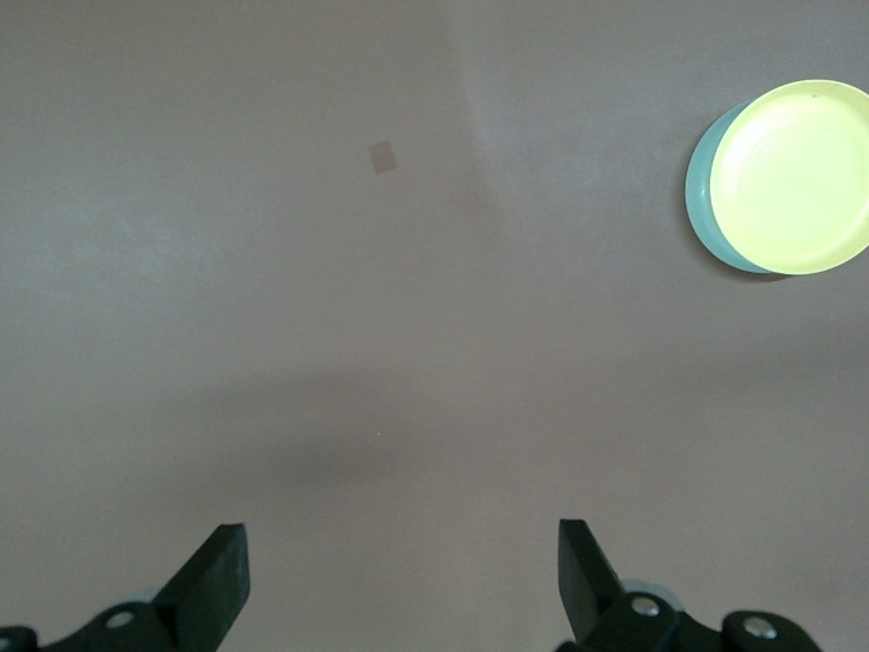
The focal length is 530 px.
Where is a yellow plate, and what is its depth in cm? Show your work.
Pixel: (794, 177)
Edge pixels: (776, 87), (776, 273)
Size in pixels = 273 − 87 = 186 px
Actual size ≈ 17.6 cm
Depth = focal length × actual size ÷ size in pixels = 530 × 17.6 ÷ 186 = 50.2 cm
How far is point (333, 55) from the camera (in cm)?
54.4
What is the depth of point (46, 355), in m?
0.60
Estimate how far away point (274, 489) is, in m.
0.61
